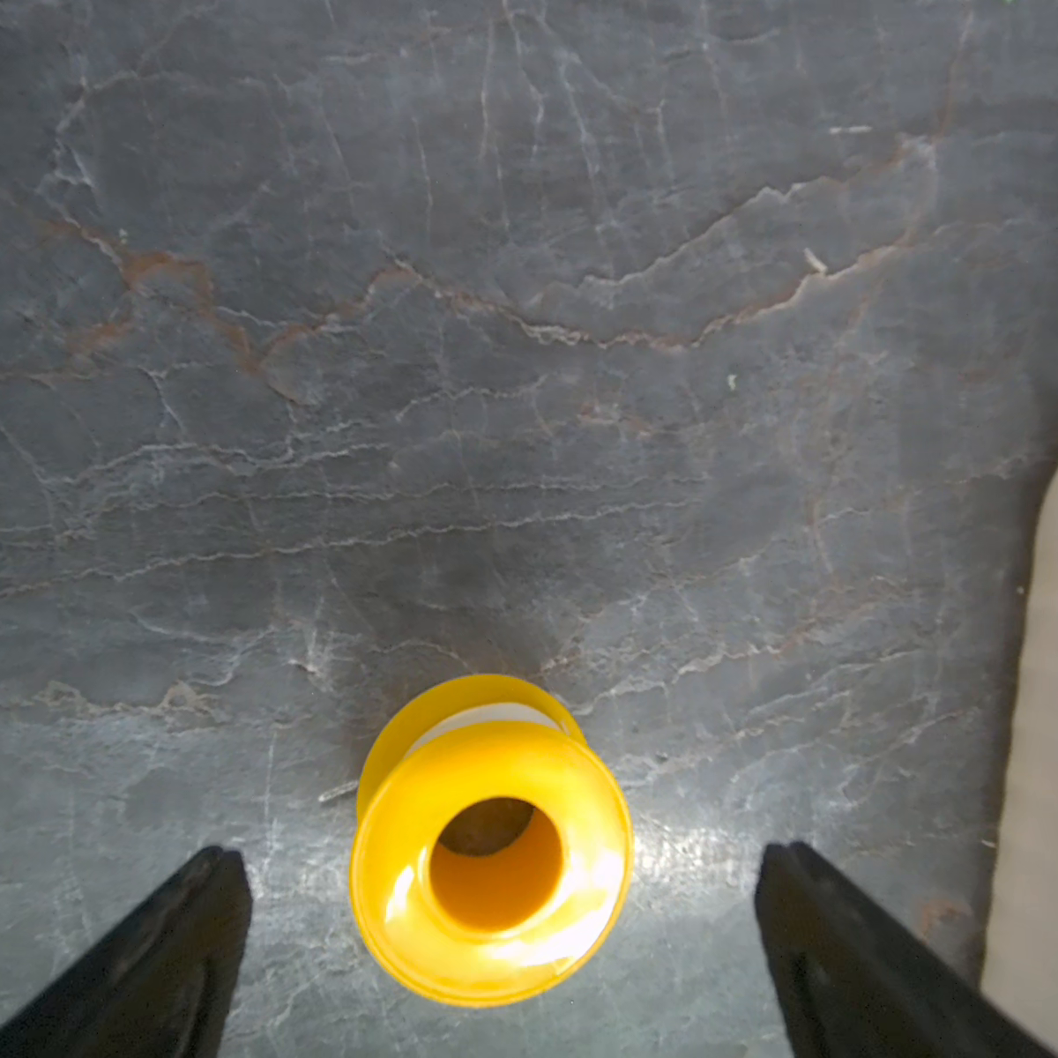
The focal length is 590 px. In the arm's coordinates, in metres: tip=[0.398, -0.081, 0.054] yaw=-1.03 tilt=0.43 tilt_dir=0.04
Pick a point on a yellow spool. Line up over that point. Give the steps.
Yellow spool: pixel (489, 880)
Where the gripper would land: (477, 798)
Error right in the picture ≈ 0.005 m
Error up in the picture ≈ -0.025 m
Picture right, in the arm's axes = (cos(yaw), sin(yaw)) = (cos(-1.03), sin(-1.03)) = (0.515, -0.857)
Picture up, in the arm's axes = (-sin(yaw), cos(yaw)) = (0.857, 0.515)
Move = error right * picture right + error up * picture up = 0.005 * (0.515, -0.857) + (-0.025) * (0.857, 0.515) = (-0.019, -0.017) m
Goal = tip + move = (0.398, -0.081) + (-0.019, -0.017) = (0.379, -0.098) m
Length of the move = sqrt((-0.019)^2 + (-0.017)^2) = 0.025 m
Already lined up (within 0.02 m)? 0.025 >= 0.02, so no
